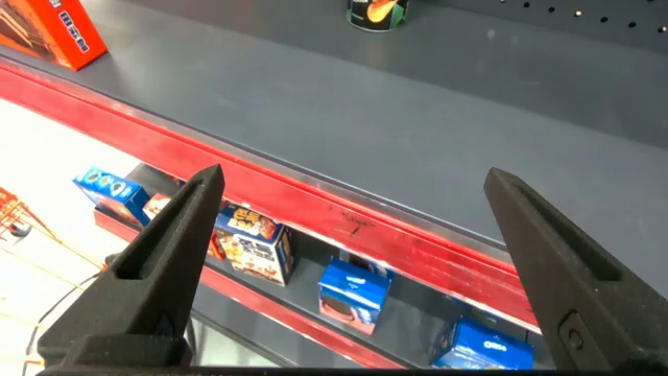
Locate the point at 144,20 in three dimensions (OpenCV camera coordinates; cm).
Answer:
(-20.7, -18.2, 37.4)

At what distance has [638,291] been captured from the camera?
0.073 m

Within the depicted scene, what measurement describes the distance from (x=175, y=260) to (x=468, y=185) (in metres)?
0.214

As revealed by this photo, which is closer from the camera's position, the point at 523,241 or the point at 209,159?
the point at 523,241

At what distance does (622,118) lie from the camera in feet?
0.958

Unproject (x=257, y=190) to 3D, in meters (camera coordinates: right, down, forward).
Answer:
(-0.059, 0.004, 0.265)

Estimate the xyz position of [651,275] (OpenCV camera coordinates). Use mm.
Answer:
(193, 54, 207)

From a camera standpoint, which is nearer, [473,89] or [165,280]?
[165,280]

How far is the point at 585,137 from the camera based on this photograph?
27.8cm

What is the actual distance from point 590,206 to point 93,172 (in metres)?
0.773

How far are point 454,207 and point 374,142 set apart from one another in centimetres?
8.0

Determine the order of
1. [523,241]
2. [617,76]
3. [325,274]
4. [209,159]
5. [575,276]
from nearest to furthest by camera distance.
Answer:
[575,276]
[523,241]
[209,159]
[617,76]
[325,274]

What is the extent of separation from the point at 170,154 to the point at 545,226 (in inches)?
10.75

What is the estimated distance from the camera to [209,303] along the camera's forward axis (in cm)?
100.6

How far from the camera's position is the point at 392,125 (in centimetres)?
28.5

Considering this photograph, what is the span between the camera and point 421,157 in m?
0.264

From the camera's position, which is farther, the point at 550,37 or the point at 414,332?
the point at 414,332

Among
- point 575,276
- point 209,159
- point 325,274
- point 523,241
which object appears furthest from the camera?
point 325,274

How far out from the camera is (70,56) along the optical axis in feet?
1.019

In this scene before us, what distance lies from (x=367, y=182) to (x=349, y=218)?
3.0 cm

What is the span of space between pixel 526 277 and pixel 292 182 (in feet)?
0.582

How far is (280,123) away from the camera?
0.930 ft

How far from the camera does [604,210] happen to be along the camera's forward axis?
9.27 inches
